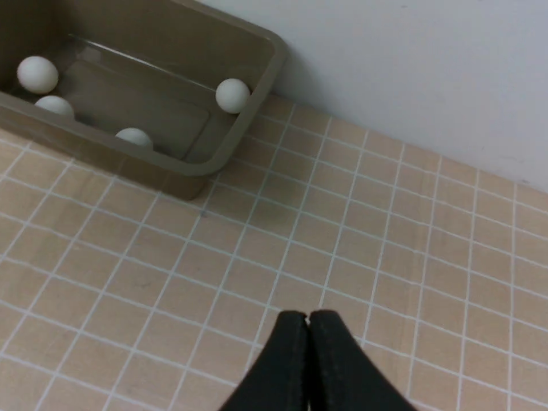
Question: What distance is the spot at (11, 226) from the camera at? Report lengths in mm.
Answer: 490 mm

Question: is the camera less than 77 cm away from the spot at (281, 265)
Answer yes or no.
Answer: Yes

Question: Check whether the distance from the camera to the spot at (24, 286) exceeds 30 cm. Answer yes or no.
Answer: Yes

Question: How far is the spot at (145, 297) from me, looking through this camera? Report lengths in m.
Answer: 0.471 m

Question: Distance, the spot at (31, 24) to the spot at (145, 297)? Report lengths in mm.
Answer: 342 mm

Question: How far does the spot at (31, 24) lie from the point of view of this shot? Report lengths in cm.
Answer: 58.8 cm

